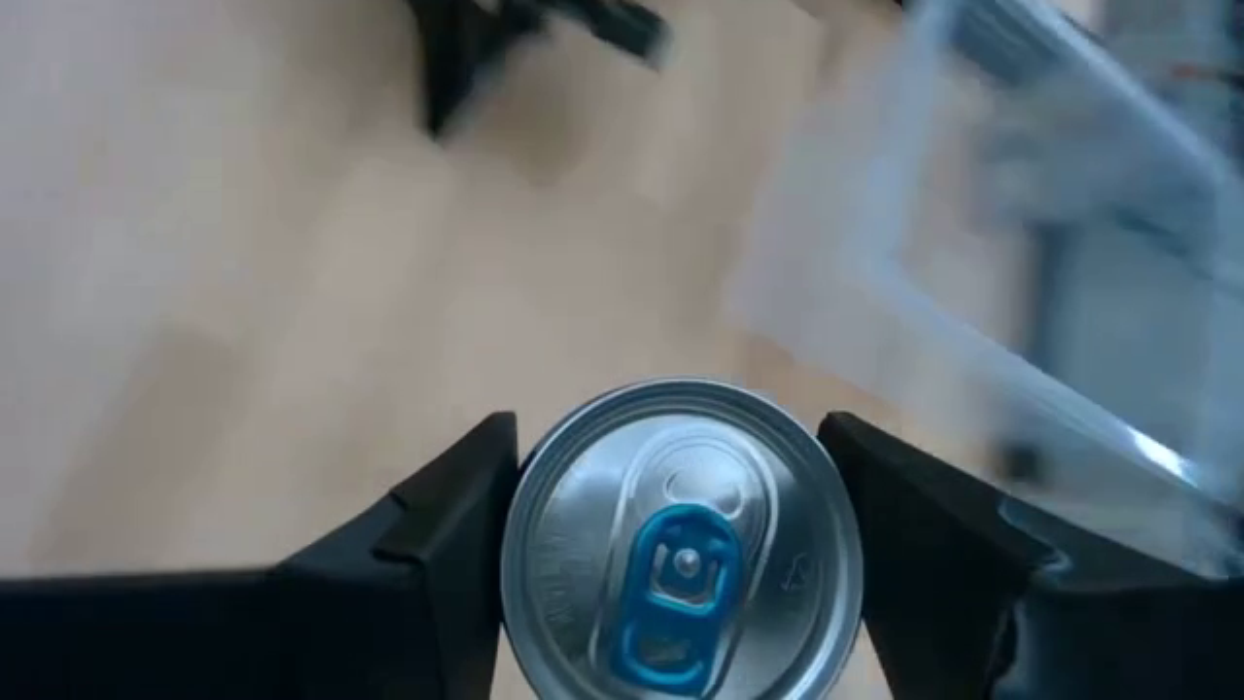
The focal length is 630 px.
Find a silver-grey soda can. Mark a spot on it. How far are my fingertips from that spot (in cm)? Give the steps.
Where the fingertips would meet: at (677, 453), depth ≈ 10.9 cm
Silver-grey soda can: at (685, 564), depth ≈ 8.9 cm
Ahead = object depth − fingertip depth = 8.9 − 10.9 = -2.0 cm
Right of the fingertips ≈ -0.1 cm
Down from the fingertips ≈ 1.2 cm
Distance = √(ahead² + right² + down²) = √((-2.0)² + (-0.1)² + 1.2²) = 2.3 cm
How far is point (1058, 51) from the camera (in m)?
0.315
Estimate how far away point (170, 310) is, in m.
0.278
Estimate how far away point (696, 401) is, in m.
0.098
